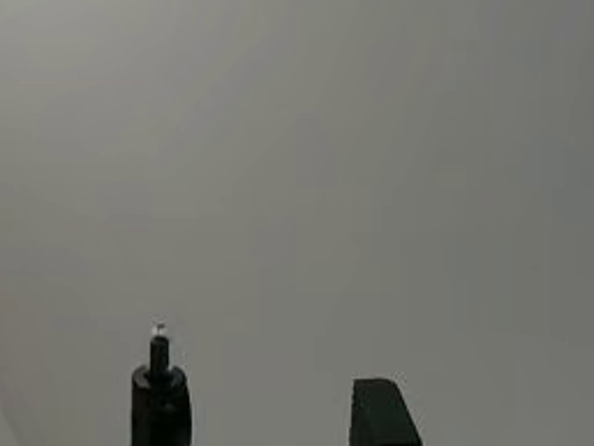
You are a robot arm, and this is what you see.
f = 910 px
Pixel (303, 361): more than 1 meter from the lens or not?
no
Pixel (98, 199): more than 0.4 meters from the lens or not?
yes
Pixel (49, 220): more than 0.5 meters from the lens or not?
yes
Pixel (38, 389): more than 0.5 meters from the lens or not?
yes
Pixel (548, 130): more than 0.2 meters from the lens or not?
yes
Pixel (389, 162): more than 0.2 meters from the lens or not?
yes
